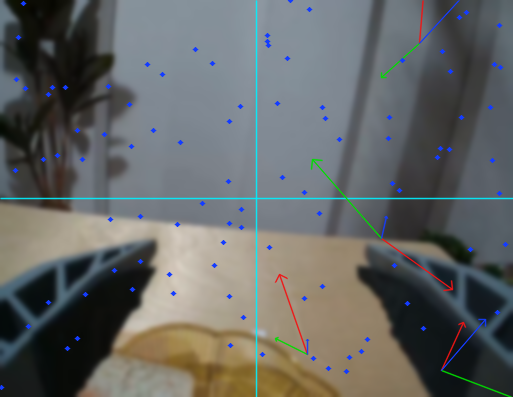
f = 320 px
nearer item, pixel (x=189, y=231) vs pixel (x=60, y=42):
Pixel (x=189, y=231)
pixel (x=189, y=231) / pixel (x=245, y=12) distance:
5 ft
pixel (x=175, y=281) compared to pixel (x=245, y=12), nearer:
Pixel (x=175, y=281)
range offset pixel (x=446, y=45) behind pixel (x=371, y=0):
1 ft
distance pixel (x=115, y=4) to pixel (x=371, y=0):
4 ft
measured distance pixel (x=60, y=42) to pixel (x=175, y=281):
5 ft
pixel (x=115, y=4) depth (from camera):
5 ft
